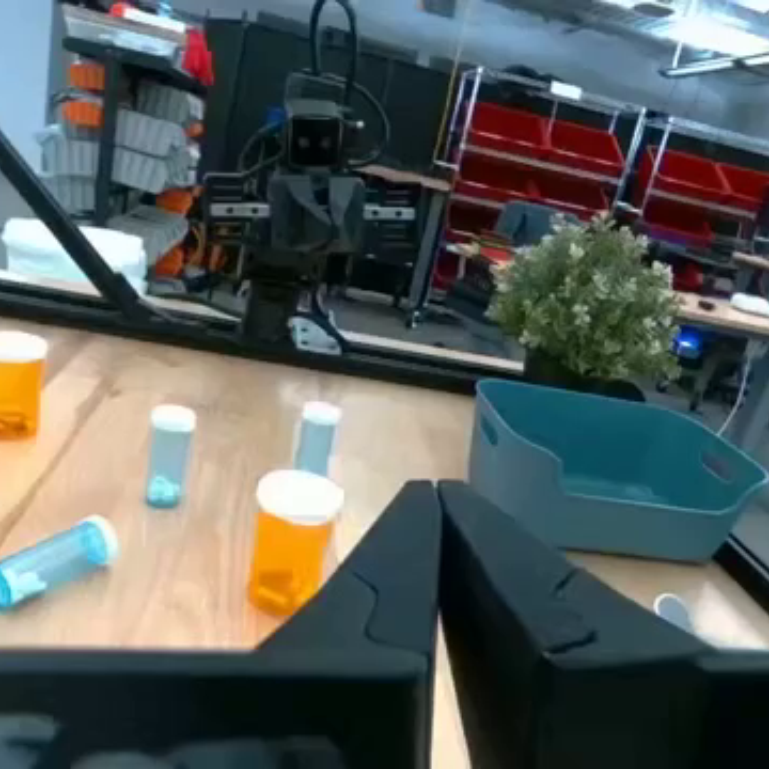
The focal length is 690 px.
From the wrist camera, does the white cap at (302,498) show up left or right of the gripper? left
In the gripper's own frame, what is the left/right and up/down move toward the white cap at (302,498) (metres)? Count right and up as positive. -0.042, -0.122
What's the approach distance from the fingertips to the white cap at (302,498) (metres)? 0.215
